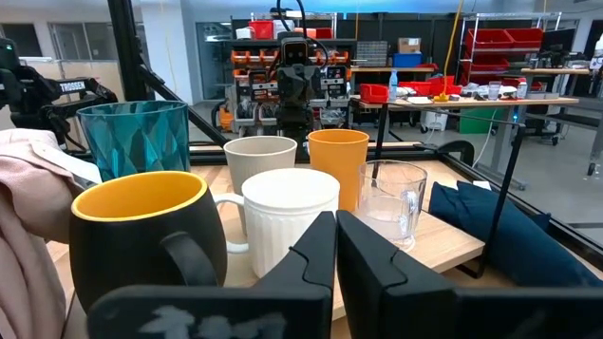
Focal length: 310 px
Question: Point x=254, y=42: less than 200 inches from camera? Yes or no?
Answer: Yes

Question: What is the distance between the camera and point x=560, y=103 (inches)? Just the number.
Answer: 90.2

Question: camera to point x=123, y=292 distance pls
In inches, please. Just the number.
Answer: 1.4

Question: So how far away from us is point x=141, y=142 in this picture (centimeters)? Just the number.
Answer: 25.5

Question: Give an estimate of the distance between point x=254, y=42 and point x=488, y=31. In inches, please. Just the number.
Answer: 135.7

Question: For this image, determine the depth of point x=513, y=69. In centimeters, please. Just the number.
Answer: 396.9

